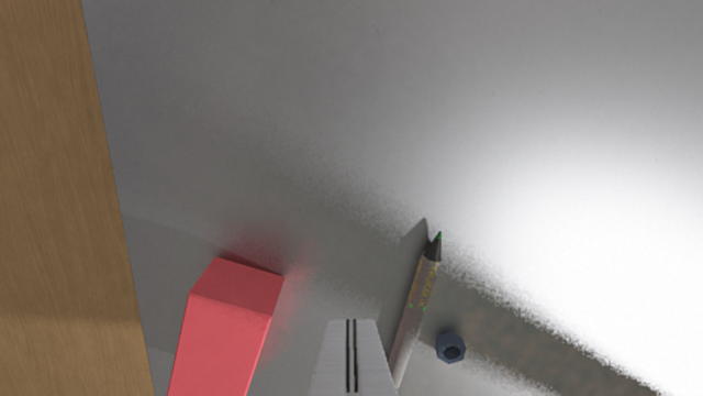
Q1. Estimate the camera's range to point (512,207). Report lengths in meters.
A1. 0.211 m

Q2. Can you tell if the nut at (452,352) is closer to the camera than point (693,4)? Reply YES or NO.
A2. NO

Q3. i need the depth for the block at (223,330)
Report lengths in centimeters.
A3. 19.5 cm

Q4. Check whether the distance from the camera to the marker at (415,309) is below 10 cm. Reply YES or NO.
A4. NO

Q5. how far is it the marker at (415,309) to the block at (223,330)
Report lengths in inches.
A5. 4.8 in

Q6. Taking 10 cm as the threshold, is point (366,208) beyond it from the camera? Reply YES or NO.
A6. YES

